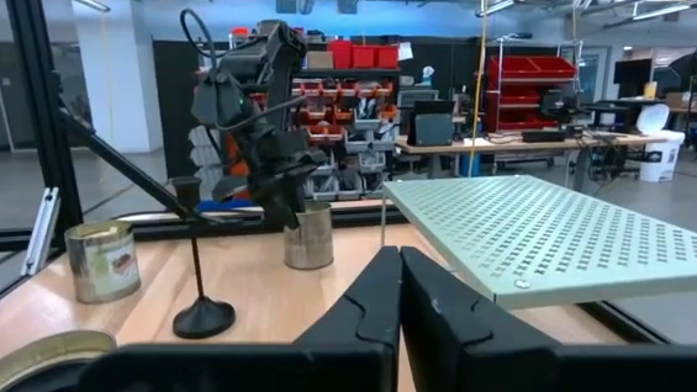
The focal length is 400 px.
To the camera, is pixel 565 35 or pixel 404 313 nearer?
pixel 404 313

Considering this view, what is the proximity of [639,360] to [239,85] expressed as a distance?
555 millimetres

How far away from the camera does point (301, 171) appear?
58.5cm

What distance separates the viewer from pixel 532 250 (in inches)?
11.99

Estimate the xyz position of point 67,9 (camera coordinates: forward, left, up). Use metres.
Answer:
(4.338, 3.016, 2.004)

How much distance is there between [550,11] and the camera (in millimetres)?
4486

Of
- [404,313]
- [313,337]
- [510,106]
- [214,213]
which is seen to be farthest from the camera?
[510,106]

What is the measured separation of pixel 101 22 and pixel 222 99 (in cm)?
493.5

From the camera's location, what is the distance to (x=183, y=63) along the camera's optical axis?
3.412m

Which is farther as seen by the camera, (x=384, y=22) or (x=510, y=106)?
(x=384, y=22)

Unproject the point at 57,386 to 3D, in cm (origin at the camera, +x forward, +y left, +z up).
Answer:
(13.8, 9.9, -6.5)

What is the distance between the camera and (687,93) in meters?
4.104

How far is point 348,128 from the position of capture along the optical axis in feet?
7.571

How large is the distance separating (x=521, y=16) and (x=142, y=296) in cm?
503.6

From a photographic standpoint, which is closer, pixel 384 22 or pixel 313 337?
pixel 313 337

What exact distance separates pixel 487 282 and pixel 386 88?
6.705 ft

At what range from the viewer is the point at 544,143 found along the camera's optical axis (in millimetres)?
2024

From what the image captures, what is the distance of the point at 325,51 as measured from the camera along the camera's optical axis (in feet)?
7.012

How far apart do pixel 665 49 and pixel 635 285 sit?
578.3 cm

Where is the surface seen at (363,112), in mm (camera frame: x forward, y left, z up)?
(2181, -82, 453)

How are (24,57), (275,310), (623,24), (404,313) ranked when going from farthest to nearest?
(623,24), (24,57), (275,310), (404,313)

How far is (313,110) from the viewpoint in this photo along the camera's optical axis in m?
2.290

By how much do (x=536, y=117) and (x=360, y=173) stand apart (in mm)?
1939
